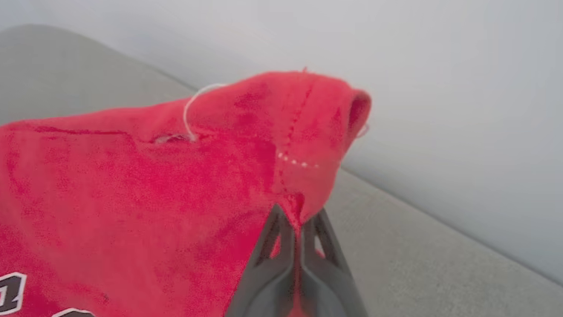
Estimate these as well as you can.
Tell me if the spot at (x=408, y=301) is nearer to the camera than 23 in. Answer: yes
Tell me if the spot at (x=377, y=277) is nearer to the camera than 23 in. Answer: yes
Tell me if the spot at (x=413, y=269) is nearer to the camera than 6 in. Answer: no
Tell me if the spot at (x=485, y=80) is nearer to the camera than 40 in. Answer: yes
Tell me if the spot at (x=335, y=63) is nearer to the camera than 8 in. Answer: no
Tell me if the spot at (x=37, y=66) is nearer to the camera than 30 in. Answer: yes
